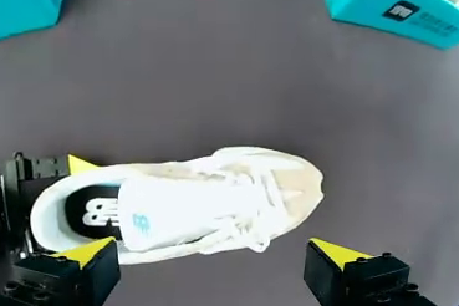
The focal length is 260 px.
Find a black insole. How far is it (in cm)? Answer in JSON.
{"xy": [91, 205], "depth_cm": 24.0}
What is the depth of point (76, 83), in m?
0.290
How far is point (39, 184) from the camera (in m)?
0.272
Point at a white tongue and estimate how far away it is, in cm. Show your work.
Pixel: (163, 212)
Opposite edges: (118, 213), (235, 213)
Size in the image = 235 - 118 = 117 px
Physical size: about 10.0 cm
Depth = focal length * physical size / size in the image = 260 * 10.0 / 117 = 22.2 cm
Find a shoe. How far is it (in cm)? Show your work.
Pixel: (233, 199)
Opposite edges: (172, 161), (181, 256)
Size in the image = sqrt((181 - 172)^2 + (256 - 161)^2) = 95 px
Physical size: about 8.1 cm
Depth = focal length * physical size / size in the image = 260 * 8.1 / 95 = 22.2 cm
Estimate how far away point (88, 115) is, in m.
0.289
